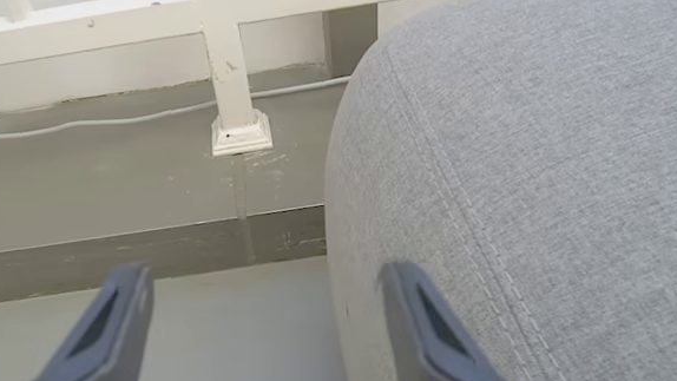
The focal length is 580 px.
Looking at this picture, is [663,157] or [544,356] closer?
[544,356]

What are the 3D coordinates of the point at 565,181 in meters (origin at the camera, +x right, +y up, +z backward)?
(0.074, 0.003, -0.205)

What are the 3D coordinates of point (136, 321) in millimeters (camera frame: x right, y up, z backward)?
(-33, -21, -89)

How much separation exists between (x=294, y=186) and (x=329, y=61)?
0.288 meters

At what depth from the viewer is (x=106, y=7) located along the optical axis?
56.3 cm

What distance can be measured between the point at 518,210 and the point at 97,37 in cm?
50.1

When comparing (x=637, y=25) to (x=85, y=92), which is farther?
(x=85, y=92)

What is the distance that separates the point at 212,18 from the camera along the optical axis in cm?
58.5

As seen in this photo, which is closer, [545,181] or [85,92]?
[545,181]

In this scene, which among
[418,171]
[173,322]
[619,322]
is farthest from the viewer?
[173,322]

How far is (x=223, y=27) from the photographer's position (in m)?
0.593

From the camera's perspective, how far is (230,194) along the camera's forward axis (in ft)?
1.988

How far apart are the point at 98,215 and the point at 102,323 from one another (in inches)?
21.74

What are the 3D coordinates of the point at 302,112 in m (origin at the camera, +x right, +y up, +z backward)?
(-0.045, 0.095, -0.723)

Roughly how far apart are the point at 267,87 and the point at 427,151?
1.874 feet

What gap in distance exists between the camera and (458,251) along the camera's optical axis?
0.691ft

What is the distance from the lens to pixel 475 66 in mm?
269

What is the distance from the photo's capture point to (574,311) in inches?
6.75

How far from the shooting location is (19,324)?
1.847 feet

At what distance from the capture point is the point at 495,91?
0.252 m

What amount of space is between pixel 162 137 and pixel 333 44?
0.271 m

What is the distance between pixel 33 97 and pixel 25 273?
0.364m

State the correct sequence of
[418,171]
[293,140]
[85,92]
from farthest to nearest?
[85,92] > [293,140] > [418,171]
